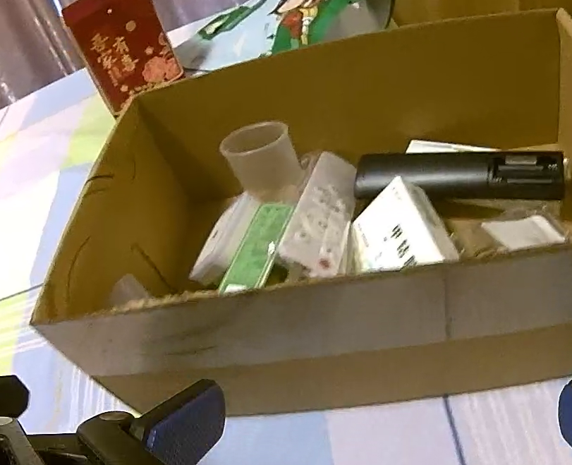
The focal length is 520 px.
Question: What distance separates the surface at column 117, row 271 from the camera, in centimeters?
Answer: 34.3 cm.

Question: What distance separates the surface at column 5, row 10 from the camera, in centimeters?
Answer: 145.3 cm.

Question: What distance separates the surface at column 15, row 231 from the camera, in centimeters?
Answer: 56.8 cm.

